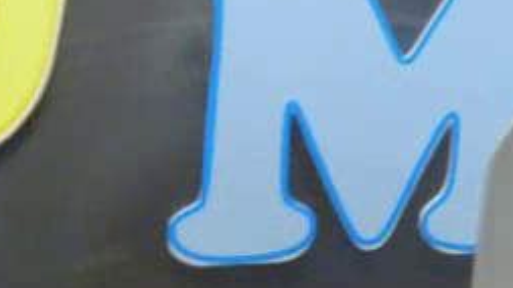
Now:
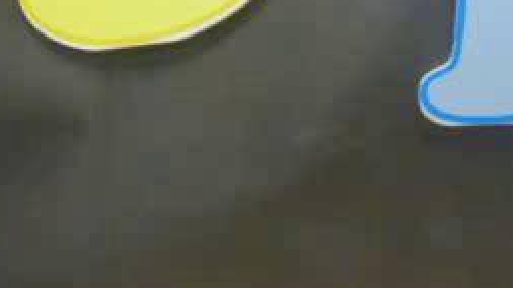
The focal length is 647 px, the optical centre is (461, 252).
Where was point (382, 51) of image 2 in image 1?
[143, 183]
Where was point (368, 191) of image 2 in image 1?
out of view
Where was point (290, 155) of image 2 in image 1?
[51, 284]
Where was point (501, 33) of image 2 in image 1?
[250, 170]
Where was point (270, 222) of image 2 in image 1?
out of view
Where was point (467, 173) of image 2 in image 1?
out of view
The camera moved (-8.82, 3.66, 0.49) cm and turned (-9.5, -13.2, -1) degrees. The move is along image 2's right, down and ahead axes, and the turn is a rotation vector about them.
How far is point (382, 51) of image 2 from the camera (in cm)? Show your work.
Match in image 1: (143, 183)
Lens distortion: too large to triangulate
Depth ~ 52.4 cm
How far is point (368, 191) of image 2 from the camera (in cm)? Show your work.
Match in image 1: out of view, so can't triangulate
Depth ~ 55.5 cm
